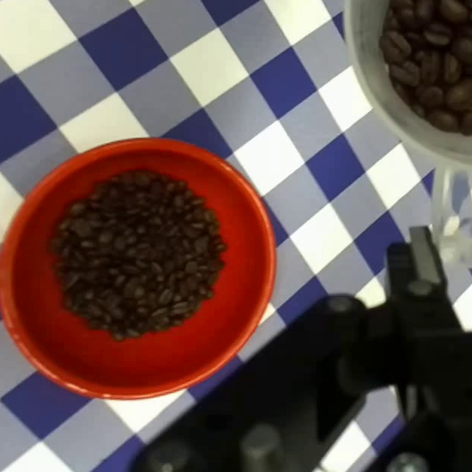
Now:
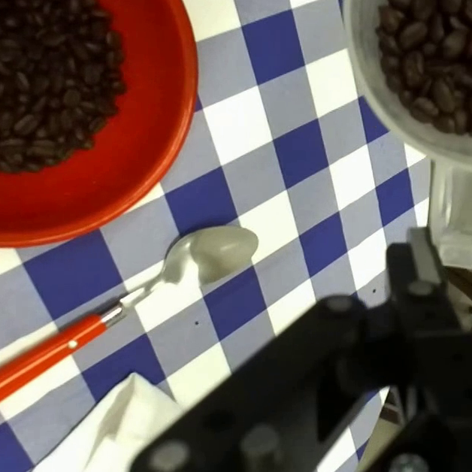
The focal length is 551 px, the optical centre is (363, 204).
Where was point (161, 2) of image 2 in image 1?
[233, 186]
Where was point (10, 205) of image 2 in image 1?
[168, 357]
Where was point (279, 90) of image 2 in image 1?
[347, 199]
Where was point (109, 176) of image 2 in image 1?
[228, 317]
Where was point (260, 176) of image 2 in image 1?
[348, 272]
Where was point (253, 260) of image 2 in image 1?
hidden
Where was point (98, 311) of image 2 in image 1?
hidden
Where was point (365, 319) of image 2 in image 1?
on the gripper
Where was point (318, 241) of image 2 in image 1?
hidden
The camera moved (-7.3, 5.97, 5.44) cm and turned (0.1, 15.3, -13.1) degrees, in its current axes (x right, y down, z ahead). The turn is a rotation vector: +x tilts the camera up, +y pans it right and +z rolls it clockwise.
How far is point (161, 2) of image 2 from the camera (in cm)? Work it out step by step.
Match in image 1: (233, 186)
Lens distortion: small
Without the rotation = (233, 186) rotated by (-0.1, -15.3, 13.1) degrees = (73, 135)
Shift in y = 135 - 2 = 133 px
Pixels from centre = 135 - 204 = -69 px
Depth = (focal length × move down - pixels from centre × move ahead) / shift = (551 × 5.97 - (-69) × 5.44) / 133 = (3289.47 - (-375.36)) / 133 = 3664.83 / 133 = 27.6 cm
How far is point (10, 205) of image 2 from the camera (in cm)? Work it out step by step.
Match in image 1: (168, 357)
Lens distortion: small
Without the rotation = (168, 357) rotated by (-0.1, -15.3, 13.1) degrees = (-56, 308)
Shift in y = 308 - 205 = 103 px
Pixels from centre = 308 - 204 = 104 px
Depth = (focal length × move down - pixels from centre × move ahead) / shift = (551 × 5.97 - 104 × 5.44) / 103 = (3289.47 - 565.76) / 103 = 2723.71 / 103 = 26.4 cm
